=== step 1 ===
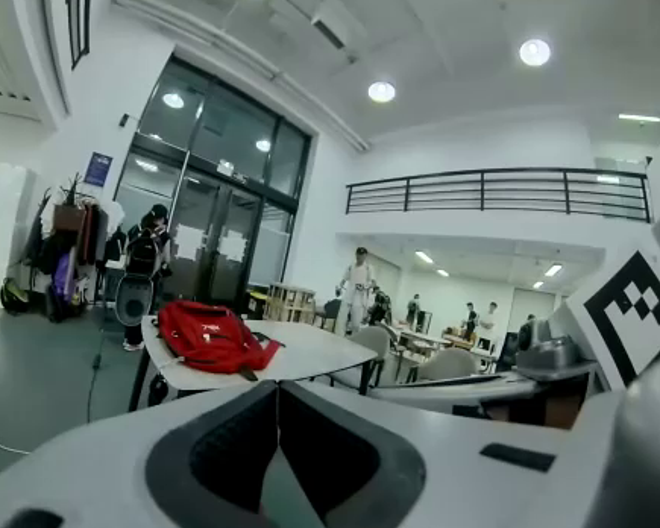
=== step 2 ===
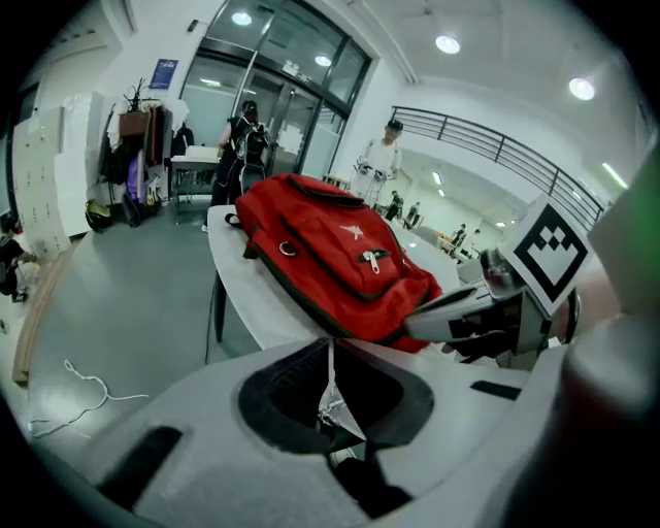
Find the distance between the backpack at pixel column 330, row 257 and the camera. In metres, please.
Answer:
approx. 0.23m
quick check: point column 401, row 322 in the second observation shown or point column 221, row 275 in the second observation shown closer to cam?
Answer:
point column 401, row 322 in the second observation shown
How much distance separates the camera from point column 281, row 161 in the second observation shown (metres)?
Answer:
approx. 2.79m
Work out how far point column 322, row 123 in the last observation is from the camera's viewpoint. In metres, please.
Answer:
approx. 2.80m
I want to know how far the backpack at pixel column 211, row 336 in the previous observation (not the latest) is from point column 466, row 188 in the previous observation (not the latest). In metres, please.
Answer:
approx. 4.83m
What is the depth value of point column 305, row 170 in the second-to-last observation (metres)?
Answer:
approx. 4.96m
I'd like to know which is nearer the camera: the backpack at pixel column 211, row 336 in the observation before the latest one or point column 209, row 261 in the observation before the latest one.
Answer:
the backpack at pixel column 211, row 336 in the observation before the latest one
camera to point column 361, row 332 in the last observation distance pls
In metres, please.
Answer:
approx. 0.17m
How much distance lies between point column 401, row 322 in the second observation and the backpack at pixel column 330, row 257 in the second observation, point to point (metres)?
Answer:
approx. 0.13m
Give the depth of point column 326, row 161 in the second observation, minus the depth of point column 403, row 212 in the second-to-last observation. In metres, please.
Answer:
-1.39m
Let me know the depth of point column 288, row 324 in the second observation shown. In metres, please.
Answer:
approx. 0.17m
